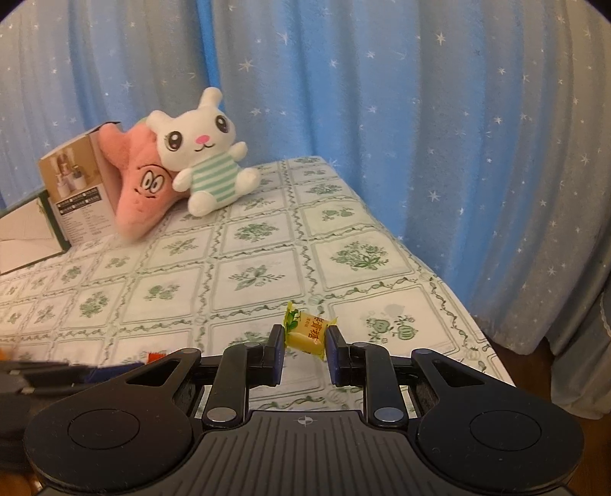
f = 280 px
- I'd like to know which is nearer the camera: the blue star-print curtain seen at (420,114) or the yellow wrapped candy seen at (307,335).
= yellow wrapped candy
- Give me the range from the camera to the spot at (451,63). [inches] A rough figure will do. Leave out the unit.
= 17
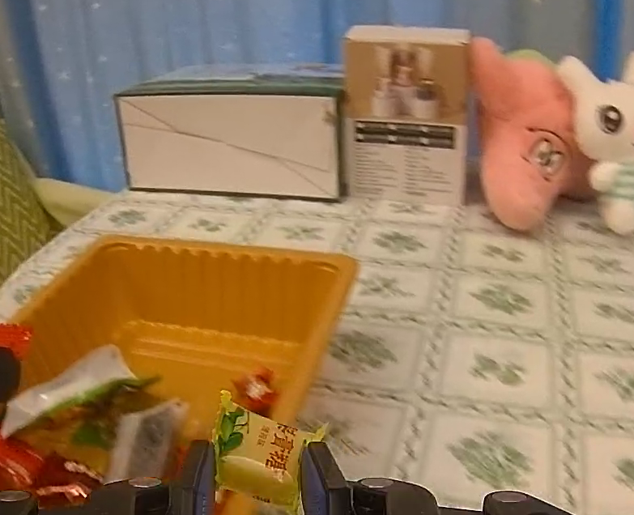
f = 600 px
- I'd like to know which is nearer the camera: the spot at (310,223) or the yellow-green snack packet seen at (260,461).
= yellow-green snack packet seen at (260,461)
- Give me the range from the camera to the spot at (134,278). [inches] A rough figure will do. Leave out the unit.
= 19
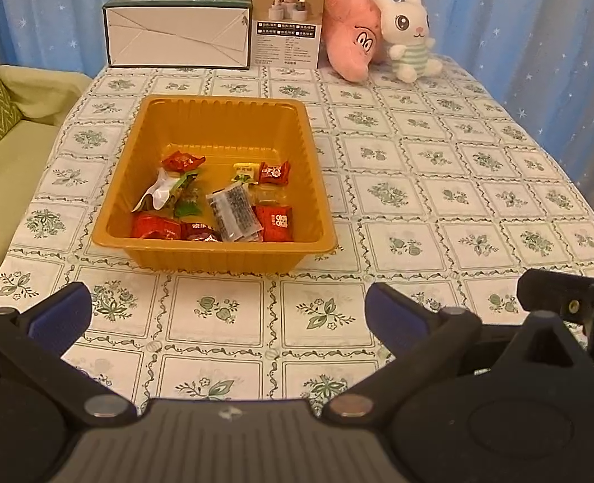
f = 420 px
- I'd like to know which is nearer the camera: the spot at (325,75) or the bench seen at (436,189).
= bench seen at (436,189)
- Give me the range from the camera to the orange tray seen at (218,110). [inches] A rough figure will do. Leave out the unit.
= 21
